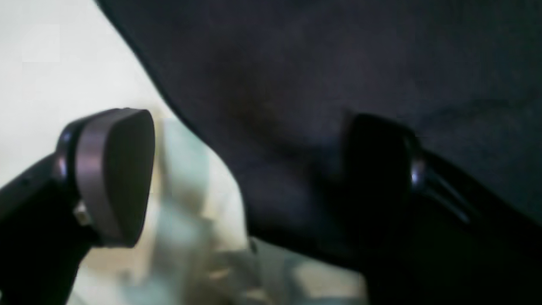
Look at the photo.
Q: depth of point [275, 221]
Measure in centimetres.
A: 13.6 centimeters
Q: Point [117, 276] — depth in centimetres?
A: 14.3 centimeters
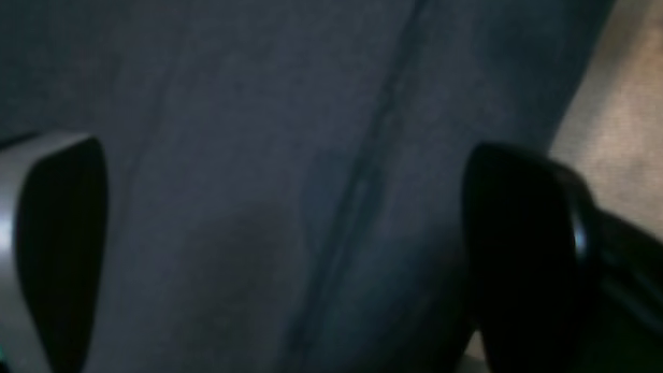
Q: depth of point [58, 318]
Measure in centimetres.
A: 7.7 centimeters
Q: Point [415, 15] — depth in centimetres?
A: 23.6 centimeters
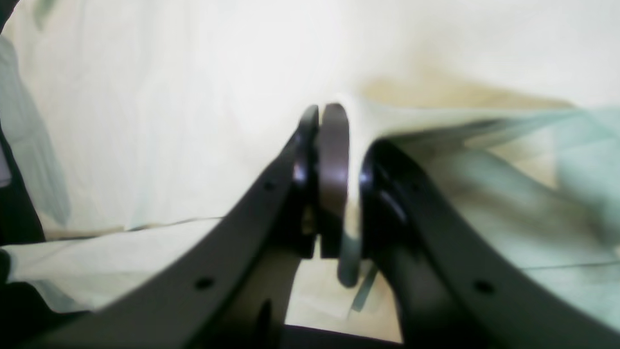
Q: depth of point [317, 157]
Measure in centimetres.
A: 9.5 centimeters
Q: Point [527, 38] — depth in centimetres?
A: 13.2 centimeters
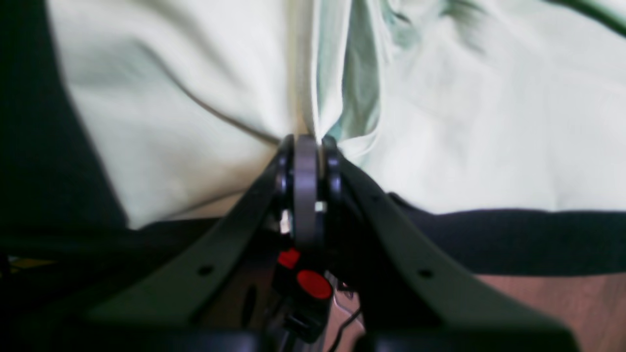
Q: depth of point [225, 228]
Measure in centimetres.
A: 7.1 centimeters
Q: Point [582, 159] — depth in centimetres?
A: 14.1 centimeters
